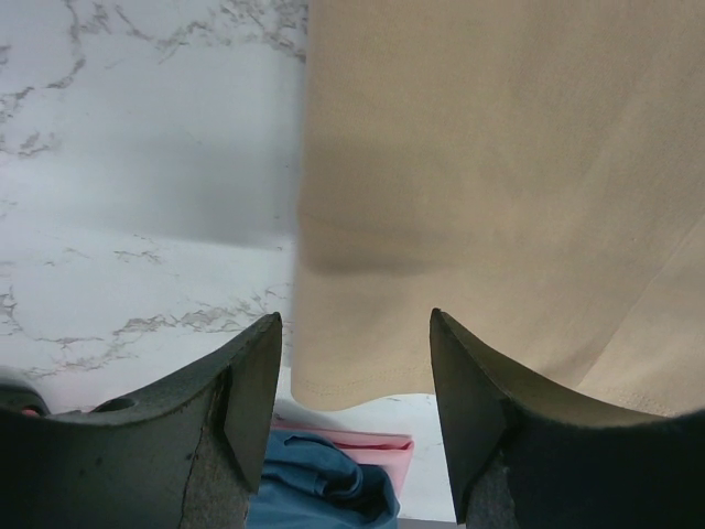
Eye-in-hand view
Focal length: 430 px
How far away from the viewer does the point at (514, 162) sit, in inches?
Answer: 5.7 inches
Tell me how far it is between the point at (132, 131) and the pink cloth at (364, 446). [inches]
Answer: 8.8 inches
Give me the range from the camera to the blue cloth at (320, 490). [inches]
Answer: 10.4 inches
